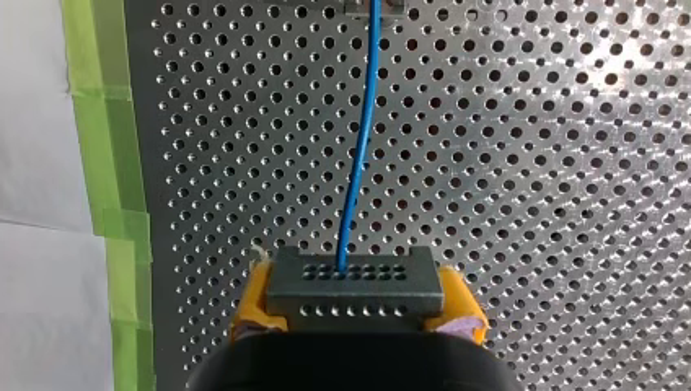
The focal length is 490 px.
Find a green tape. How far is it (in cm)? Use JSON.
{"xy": [105, 163], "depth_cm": 40.6}
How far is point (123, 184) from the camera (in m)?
0.410
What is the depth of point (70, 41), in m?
0.377
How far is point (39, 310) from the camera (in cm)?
46.5
